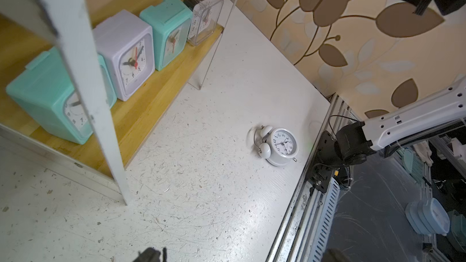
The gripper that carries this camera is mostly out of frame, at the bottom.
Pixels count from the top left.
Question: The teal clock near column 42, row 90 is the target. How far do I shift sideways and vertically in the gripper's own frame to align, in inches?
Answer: Go 5.6 inches left and 2.4 inches up.

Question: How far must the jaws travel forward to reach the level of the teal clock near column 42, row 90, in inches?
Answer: Roughly 3.0 inches.

